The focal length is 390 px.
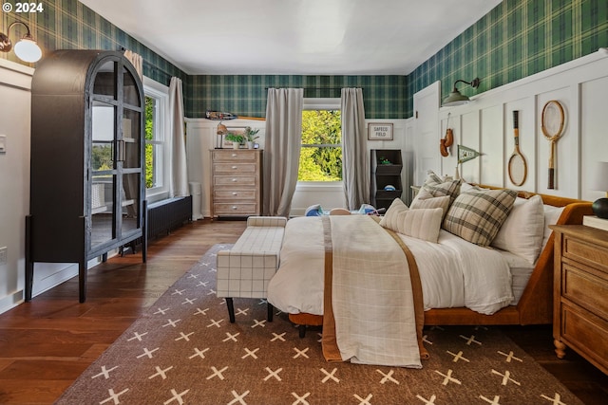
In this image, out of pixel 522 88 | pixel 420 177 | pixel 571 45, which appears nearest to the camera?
pixel 571 45

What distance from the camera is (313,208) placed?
558cm

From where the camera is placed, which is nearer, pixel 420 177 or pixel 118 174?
pixel 118 174

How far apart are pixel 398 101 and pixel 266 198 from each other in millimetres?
2948

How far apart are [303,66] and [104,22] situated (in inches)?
121

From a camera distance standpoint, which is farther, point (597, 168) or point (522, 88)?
point (522, 88)

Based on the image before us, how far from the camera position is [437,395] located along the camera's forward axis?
1.79 m

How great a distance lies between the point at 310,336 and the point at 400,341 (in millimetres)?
560

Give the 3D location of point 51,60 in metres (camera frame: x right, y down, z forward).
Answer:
(-1.94, -1.10, 3.04)

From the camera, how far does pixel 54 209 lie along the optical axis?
3002 mm

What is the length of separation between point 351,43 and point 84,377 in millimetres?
4708

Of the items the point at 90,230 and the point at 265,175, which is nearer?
the point at 90,230

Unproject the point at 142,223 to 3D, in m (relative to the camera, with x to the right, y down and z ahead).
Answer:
(-1.67, 0.22, 4.09)

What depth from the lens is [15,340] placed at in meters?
2.35

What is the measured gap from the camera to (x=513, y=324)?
2355 mm

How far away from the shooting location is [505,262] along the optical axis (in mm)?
2322

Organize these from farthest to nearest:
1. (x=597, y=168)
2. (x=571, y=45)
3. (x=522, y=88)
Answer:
(x=522, y=88) > (x=571, y=45) > (x=597, y=168)

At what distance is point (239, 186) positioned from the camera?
6.74 meters

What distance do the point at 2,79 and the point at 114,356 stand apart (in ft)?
6.86

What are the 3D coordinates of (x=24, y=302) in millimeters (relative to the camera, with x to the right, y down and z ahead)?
(-2121, 756, 2986)

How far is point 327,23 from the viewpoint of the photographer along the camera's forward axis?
175 inches

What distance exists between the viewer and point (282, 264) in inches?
93.5

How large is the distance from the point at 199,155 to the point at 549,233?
5.92 metres
